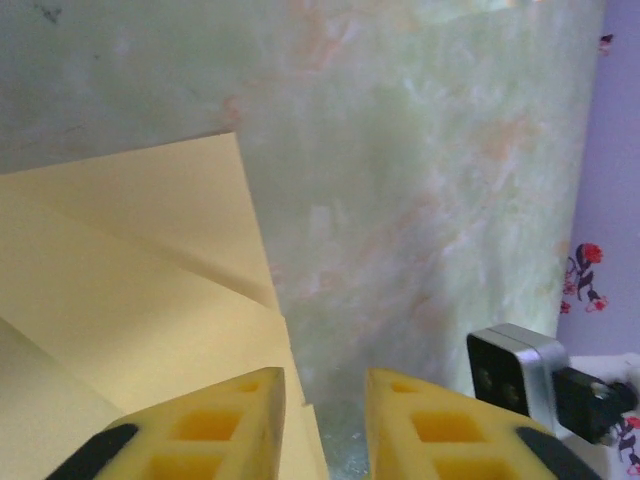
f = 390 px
How far apart, point to point, are the spot at pixel (432, 126) and the spot at pixel (197, 110)?
1: 98 millimetres 2: 144 millimetres 3: 212 millimetres 4: 66 millimetres
Answer: 2
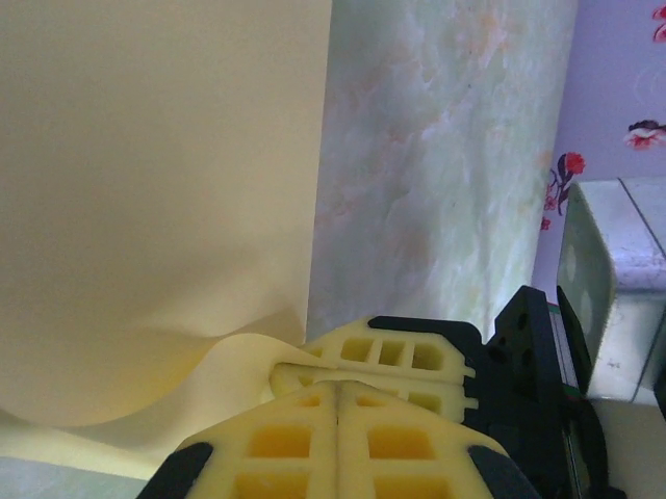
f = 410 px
How far apart, point to point, are the spot at pixel (303, 429) and the spot at pixel (104, 138)?
1: 50 millimetres 2: 101 millimetres 3: 71 millimetres
Answer: 3
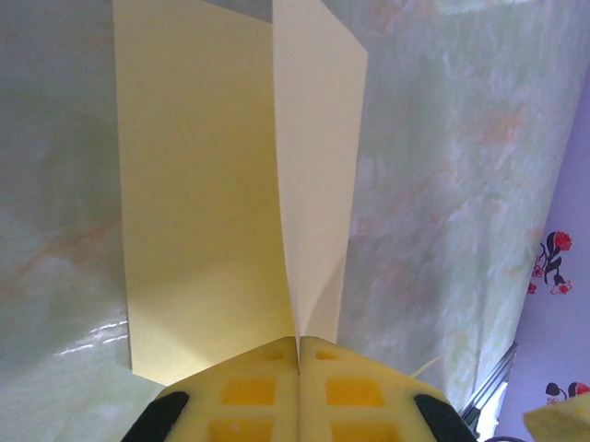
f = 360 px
How far apart, point to point, are the spot at pixel (171, 382) and the spot at pixel (562, 34)?
1: 465 millimetres 2: 659 millimetres
Answer: 1
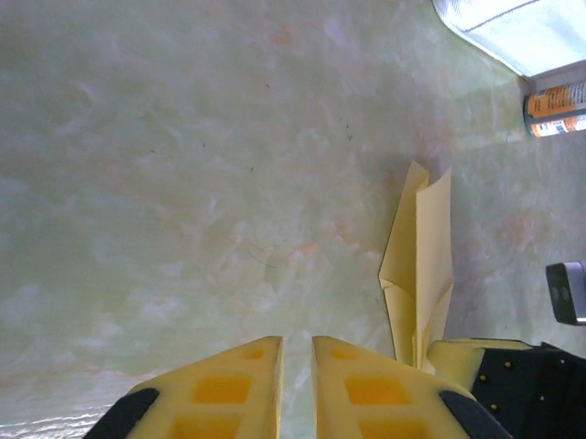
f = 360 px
How far apart, point to point, are the spot at pixel (4, 178) and the spot at pixel (554, 110)?
1: 238 millimetres 2: 2042 millimetres 3: 487 millimetres 4: 997 millimetres
Answer: 3
